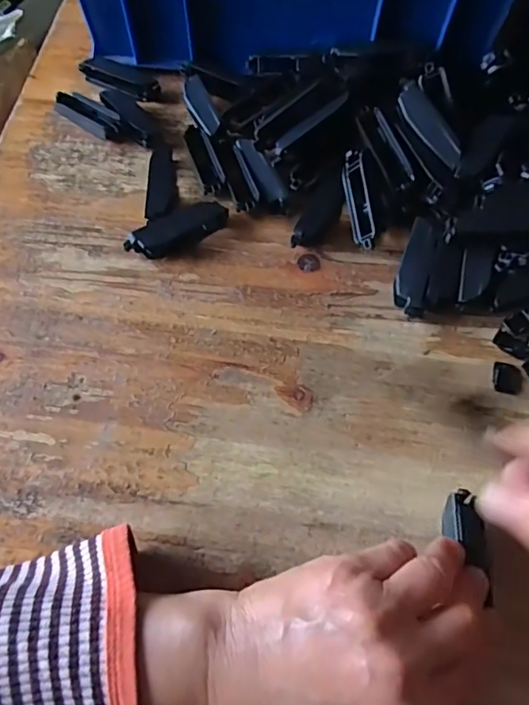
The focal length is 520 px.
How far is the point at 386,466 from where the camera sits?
0.312 metres

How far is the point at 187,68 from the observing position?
0.420 m

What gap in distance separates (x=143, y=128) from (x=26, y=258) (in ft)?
0.446

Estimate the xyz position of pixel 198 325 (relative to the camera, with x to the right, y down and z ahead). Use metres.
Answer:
(-0.044, -0.018, 0.342)

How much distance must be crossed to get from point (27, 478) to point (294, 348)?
0.179 metres

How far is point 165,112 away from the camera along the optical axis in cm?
41.7

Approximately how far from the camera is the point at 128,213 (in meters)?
0.376

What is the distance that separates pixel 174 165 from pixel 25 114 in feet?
0.461

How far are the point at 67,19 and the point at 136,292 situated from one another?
0.315 meters

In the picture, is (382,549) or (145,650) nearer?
(145,650)

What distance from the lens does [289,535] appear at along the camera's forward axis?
11.57 inches

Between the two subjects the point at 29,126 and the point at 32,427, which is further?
the point at 29,126

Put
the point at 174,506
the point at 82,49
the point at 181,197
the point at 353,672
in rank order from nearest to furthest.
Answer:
1. the point at 353,672
2. the point at 174,506
3. the point at 181,197
4. the point at 82,49

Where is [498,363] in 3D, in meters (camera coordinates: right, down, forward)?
(0.147, 0.006, 0.335)

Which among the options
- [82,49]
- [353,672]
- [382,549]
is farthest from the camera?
[82,49]

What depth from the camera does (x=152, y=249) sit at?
0.351m

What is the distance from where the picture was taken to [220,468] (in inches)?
12.08

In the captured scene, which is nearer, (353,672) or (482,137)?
(353,672)

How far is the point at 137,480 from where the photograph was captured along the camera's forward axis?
30.1cm

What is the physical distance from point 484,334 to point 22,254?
0.322 m

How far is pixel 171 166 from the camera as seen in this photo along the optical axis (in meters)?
0.388

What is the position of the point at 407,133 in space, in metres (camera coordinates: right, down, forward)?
(0.101, -0.155, 0.363)

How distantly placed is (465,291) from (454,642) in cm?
20.1
